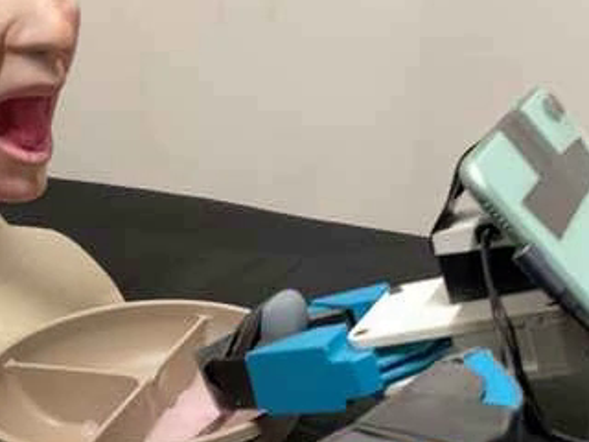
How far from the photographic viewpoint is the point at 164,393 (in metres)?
0.539

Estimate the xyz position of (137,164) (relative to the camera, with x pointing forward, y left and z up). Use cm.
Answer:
(111.3, 20.8, 7.3)

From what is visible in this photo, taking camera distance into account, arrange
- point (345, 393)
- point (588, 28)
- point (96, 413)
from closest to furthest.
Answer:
point (345, 393), point (96, 413), point (588, 28)

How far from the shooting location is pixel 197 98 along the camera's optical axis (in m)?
1.038

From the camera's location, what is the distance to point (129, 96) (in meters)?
1.090

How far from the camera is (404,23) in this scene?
881mm

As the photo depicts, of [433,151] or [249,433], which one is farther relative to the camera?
[433,151]

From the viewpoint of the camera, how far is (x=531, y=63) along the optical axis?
0.851 m

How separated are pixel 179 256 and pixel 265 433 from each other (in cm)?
40.1

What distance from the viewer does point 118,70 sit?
3.566 feet

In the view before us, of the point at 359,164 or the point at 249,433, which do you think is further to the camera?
the point at 359,164

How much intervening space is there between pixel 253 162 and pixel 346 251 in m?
0.243

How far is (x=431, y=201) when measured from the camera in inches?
36.52

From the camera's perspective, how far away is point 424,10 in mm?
872

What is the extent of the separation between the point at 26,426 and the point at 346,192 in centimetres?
53.1

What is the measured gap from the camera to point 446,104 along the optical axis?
904mm

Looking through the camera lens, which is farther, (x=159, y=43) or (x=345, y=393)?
(x=159, y=43)

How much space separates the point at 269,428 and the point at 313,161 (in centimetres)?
56.5

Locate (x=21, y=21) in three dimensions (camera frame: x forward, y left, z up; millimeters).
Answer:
(476, 149, 109)

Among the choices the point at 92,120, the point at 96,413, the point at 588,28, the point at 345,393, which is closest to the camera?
the point at 345,393

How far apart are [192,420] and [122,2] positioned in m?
0.674

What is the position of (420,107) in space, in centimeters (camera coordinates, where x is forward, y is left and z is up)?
(90.5, -14.2, 12.7)

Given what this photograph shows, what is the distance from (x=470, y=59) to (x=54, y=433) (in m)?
0.586
